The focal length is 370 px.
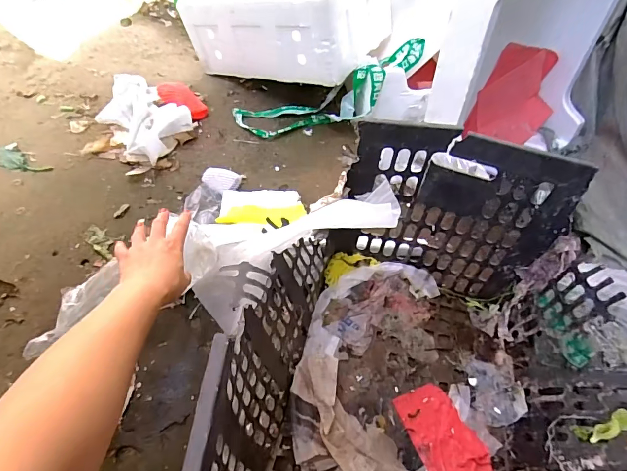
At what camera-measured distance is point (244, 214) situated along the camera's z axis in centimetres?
82.6

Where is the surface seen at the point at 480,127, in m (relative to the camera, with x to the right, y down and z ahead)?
(0.477, -0.308, 1.064)

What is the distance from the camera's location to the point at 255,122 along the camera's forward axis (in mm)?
1128

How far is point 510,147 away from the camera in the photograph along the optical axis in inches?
22.44

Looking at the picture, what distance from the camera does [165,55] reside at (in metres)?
1.355

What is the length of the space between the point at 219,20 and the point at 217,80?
201 mm

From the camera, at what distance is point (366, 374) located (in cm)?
67.6

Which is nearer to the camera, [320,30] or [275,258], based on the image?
[275,258]

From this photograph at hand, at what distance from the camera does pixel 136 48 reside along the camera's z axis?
138.1cm

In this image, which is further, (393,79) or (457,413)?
(393,79)

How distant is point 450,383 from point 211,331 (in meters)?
0.453

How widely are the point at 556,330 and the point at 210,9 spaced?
1197mm

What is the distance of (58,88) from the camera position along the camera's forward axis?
3.928ft

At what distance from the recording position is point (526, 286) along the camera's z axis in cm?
69.2

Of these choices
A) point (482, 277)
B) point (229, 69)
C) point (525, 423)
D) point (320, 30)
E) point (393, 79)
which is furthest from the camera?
point (229, 69)

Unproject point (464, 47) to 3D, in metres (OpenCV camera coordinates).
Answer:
(0.322, -0.402, 0.798)

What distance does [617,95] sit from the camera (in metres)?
0.946

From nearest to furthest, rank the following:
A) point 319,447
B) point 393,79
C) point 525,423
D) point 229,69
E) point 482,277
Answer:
point 319,447, point 525,423, point 482,277, point 393,79, point 229,69

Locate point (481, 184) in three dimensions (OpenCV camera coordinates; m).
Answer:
(0.278, -0.084, 0.618)

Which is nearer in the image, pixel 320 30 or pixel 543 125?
pixel 320 30

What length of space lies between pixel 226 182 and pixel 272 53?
0.448 m

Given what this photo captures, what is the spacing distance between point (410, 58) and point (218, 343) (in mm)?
1004

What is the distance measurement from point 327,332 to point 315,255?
0.152 m
